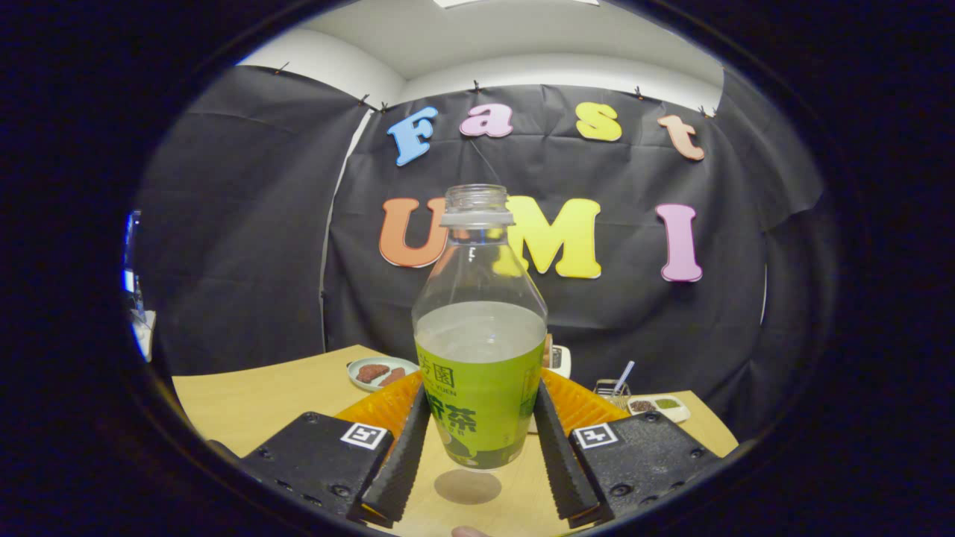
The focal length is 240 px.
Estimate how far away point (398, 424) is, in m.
0.079
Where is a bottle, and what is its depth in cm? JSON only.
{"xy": [479, 312], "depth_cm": 9.2}
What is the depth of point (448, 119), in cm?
81.2
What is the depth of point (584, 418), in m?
0.079
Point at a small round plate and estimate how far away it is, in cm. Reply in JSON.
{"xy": [383, 360], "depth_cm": 64.5}
